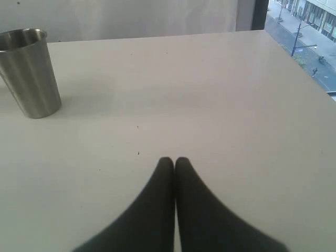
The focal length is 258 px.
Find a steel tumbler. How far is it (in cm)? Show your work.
Pixel: (29, 72)
Opposite edges: (17, 29), (37, 118)
Span in the image = √((37 − 17)² + (118 − 29)²) = 91 px
Real span ≈ 14.6 cm
Distance = focal length × real span ÷ span in the image = 258 × 14.6 ÷ 91 = 41.4 cm
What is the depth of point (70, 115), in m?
0.44
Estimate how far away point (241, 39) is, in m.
0.71
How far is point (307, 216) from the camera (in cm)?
27.5
